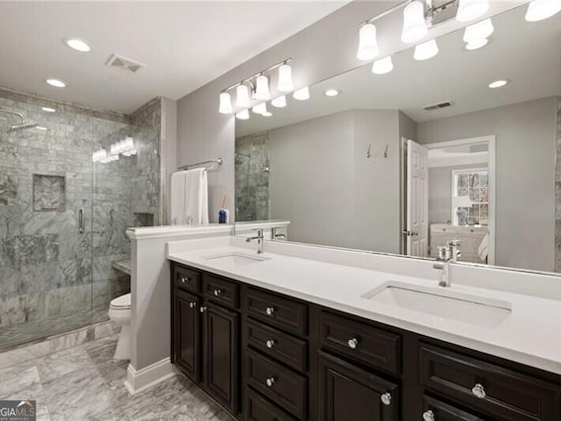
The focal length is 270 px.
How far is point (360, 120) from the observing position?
1.62 metres

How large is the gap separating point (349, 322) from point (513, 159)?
102 cm

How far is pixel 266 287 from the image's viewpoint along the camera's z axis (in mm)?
1296

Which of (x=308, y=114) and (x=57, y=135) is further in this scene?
(x=57, y=135)

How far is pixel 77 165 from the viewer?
300 cm

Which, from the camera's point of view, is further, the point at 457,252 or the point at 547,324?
the point at 457,252

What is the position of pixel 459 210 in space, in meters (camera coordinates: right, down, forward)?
(0.88, 0.00, 1.30)

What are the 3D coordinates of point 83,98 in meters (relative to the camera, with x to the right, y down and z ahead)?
(-2.09, -1.19, 2.98)

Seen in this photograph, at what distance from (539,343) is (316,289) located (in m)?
0.72

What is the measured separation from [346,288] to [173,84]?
2573 millimetres

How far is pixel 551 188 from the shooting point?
1.09 m

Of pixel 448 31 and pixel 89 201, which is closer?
pixel 448 31

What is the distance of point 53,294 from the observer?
112 inches

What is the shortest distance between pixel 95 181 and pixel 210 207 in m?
1.46

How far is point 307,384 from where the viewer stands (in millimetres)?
1147

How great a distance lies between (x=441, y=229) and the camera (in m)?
1.35

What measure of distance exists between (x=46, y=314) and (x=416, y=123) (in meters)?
3.59

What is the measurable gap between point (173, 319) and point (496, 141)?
2255 mm

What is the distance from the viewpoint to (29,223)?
2.75 m

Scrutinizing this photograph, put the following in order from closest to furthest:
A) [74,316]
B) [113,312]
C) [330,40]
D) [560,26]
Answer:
[560,26]
[330,40]
[113,312]
[74,316]

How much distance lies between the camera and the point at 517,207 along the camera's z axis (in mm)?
1168

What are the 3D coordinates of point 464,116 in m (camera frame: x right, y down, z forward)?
(0.90, -0.46, 1.29)

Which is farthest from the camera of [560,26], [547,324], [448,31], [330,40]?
[330,40]
